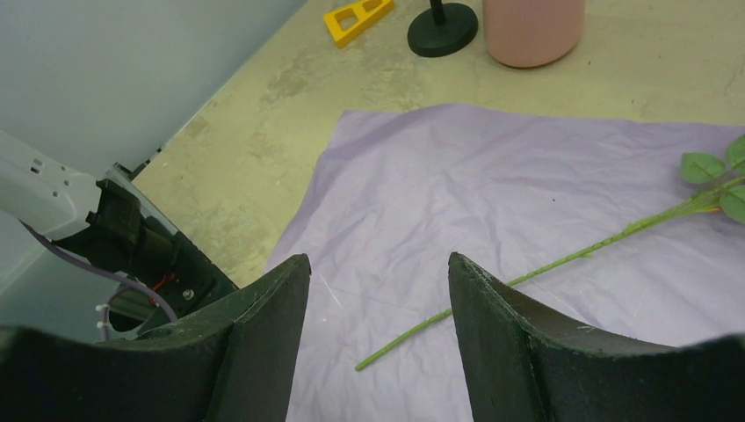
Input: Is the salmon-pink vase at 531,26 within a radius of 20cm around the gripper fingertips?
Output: No
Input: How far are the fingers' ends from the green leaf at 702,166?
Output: 36.1cm
